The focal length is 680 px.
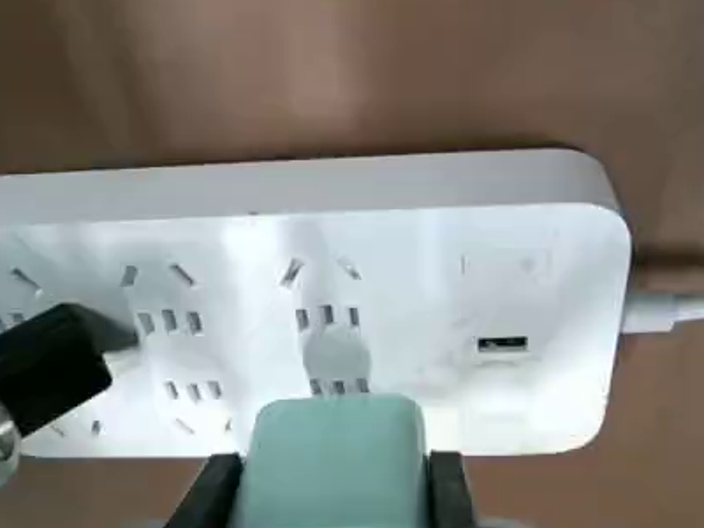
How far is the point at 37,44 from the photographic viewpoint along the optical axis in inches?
6.40

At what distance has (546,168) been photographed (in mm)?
160

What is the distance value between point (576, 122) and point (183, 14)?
0.098 m

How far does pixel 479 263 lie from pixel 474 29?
0.054m

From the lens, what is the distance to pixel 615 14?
0.150 meters

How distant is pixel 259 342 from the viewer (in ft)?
0.585

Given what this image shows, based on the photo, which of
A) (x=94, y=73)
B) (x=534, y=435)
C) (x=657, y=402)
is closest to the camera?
(x=94, y=73)

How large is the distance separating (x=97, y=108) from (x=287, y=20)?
0.054 meters

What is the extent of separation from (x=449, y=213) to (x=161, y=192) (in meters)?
0.071

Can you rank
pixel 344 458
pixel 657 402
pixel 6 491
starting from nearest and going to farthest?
pixel 344 458 < pixel 657 402 < pixel 6 491

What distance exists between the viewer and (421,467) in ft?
0.462

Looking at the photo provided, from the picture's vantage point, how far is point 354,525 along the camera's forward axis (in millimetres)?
126

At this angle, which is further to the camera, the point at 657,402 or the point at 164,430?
the point at 657,402

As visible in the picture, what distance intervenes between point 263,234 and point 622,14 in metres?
0.096

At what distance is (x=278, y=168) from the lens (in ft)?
0.562

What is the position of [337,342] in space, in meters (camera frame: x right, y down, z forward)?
(-0.004, 0.020, 0.176)

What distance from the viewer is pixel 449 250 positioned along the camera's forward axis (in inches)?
6.21

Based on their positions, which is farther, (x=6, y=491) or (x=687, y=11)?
(x=6, y=491)

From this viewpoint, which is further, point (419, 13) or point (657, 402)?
point (657, 402)

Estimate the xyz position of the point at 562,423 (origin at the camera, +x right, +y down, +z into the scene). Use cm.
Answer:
(5.9, 4.4, 19.0)

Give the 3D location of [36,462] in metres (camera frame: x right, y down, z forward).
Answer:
(-0.118, 0.074, 0.260)

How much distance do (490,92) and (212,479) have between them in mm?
107

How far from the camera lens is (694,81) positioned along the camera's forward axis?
0.158m
